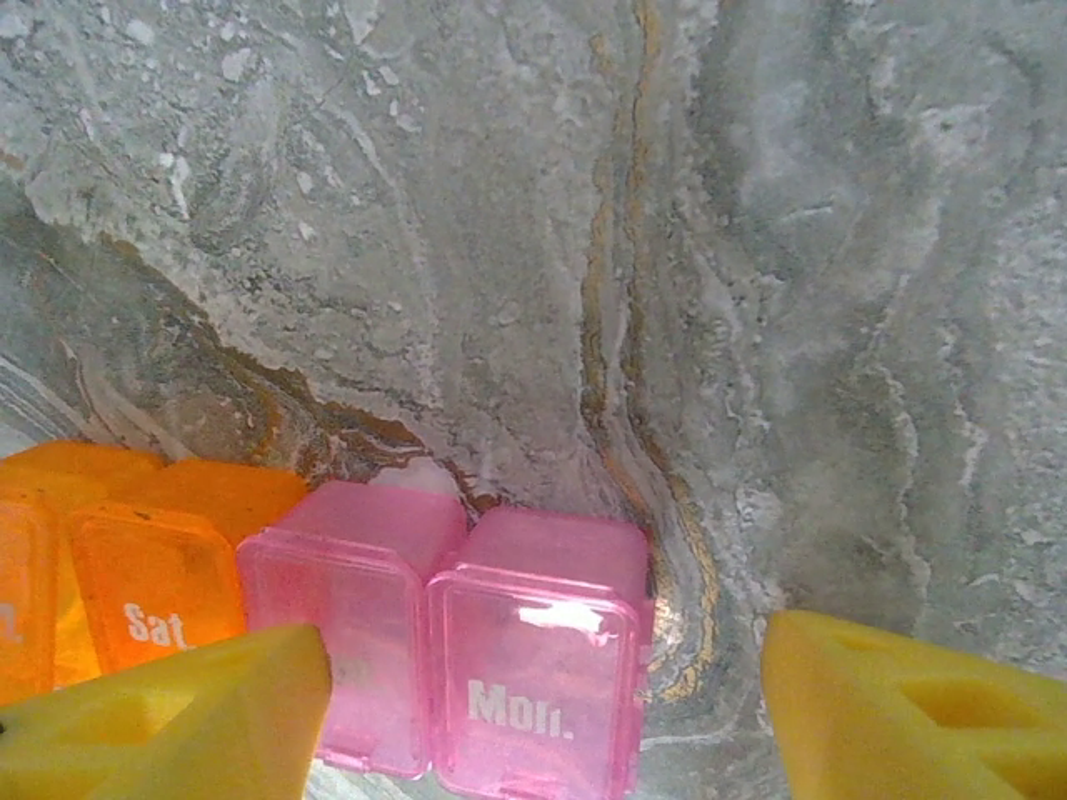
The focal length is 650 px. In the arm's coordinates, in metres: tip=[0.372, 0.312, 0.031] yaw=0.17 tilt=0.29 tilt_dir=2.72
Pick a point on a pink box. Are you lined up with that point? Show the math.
Pink box: pixel (345, 565)
Where the gripper would land: (543, 647)
Error right in the image ≈ -0.025 m
Error up in the image ≈ 0.015 m
Image right, in the arm's axes = (cos(yaw), sin(yaw)) = (cos(0.17), sin(0.17)) = (0.986, 0.169)
Image up, in the arm's axes = (-sin(yaw), cos(yaw)) = (-0.169, 0.986)
Move = error right * image right + error up * image up = -0.025 * (0.986, 0.169) + 0.015 * (-0.169, 0.986) = (-0.027, 0.011) m
New position = tip + move = (0.372, 0.312) + (-0.027, 0.011) = (0.345, 0.323) m
Distance to move = sqrt((-0.027)^2 + 0.011^2) = 0.029 m
Lined up (within 0.02 m)? 0.029 >= 0.02, so no
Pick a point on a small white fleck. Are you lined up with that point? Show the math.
Small white fleck: pixel (139, 32)
Where the gripper would land: (543, 647)
Error right in the image ≈ -0.060 m
Error up in the image ≈ 0.086 m
Image right, in the arm's axes = (cos(yaw), sin(yaw)) = (cos(0.17), sin(0.17)) = (0.986, 0.169)
Image up, in the arm's axes = (-sin(yaw), cos(yaw)) = (-0.169, 0.986)
Move = error right * image right + error up * image up = -0.060 * (0.986, 0.169) + 0.086 * (-0.169, 0.986) = (-0.074, 0.075) m
New position = tip + move = (0.372, 0.312) + (-0.074, 0.075) = (0.298, 0.387) m
Distance to move = sqrt((-0.074)^2 + 0.075^2) = 0.105 m
Lined up (within 0.02 m)? 0.105 >= 0.02, so no
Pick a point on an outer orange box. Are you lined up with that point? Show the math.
Outer orange box: pixel (154, 549)
Where the gripper would land: (543, 647)
Error right in the image ≈ -0.056 m
Error up in the image ≈ 0.014 m
Image right, in the arm's axes = (cos(yaw), sin(yaw)) = (cos(0.17), sin(0.17)) = (0.986, 0.169)
Image up, in the arm's axes = (-sin(yaw), cos(yaw)) = (-0.169, 0.986)
Move = error right * image right + error up * image up = -0.056 * (0.986, 0.169) + 0.014 * (-0.169, 0.986) = (-0.058, 0.004) m
New position = tip + move = (0.372, 0.312) + (-0.058, 0.004) = (0.314, 0.316) m
Distance to move = sqrt((-0.058)^2 + 0.004^2) = 0.058 m
Lined up (within 0.02 m)? 0.058 >= 0.02, so no
